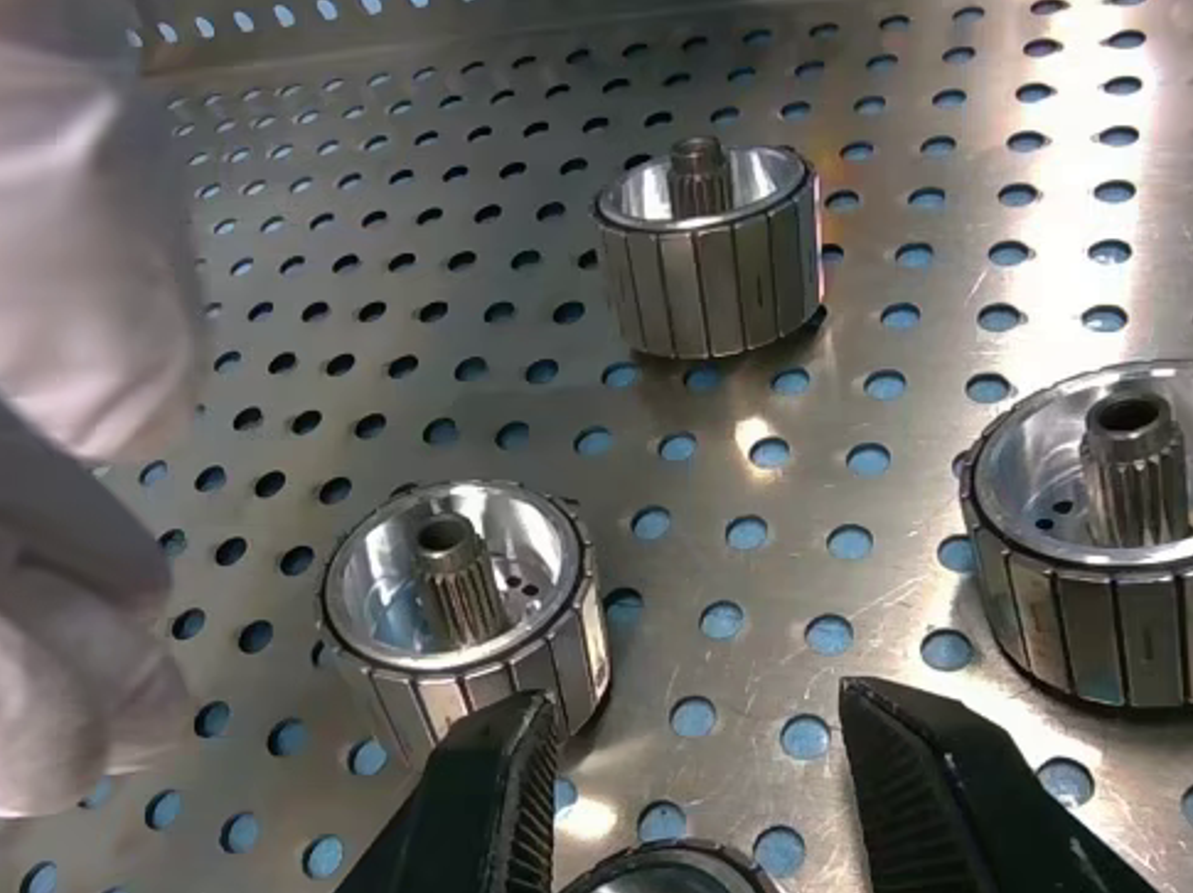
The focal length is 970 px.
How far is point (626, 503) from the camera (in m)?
0.203
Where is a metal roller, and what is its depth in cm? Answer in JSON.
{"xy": [1152, 498], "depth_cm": 13.3}
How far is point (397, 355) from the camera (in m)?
0.256
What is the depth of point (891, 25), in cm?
28.7
